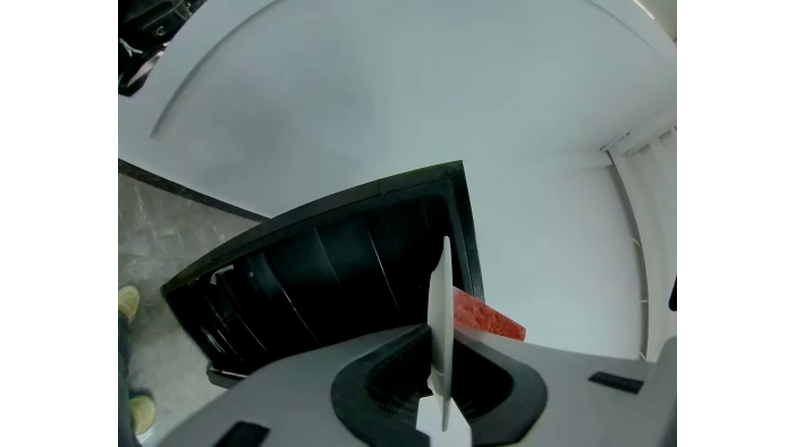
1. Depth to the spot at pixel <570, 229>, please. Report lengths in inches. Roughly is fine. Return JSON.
{"answer_in": 31}
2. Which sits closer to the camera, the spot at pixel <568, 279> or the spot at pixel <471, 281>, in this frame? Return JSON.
{"answer": "spot at pixel <471, 281>"}
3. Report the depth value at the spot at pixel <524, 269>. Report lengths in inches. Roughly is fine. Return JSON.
{"answer_in": 32}
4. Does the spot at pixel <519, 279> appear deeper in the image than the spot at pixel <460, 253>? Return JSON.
{"answer": true}
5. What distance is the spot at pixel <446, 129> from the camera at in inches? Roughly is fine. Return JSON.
{"answer_in": 26}
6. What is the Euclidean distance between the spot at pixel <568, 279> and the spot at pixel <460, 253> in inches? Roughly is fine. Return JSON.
{"answer_in": 46}
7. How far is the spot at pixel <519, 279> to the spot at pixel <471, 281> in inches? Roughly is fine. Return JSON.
{"answer_in": 34}
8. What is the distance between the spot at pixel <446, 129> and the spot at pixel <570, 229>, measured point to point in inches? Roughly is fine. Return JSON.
{"answer_in": 41}
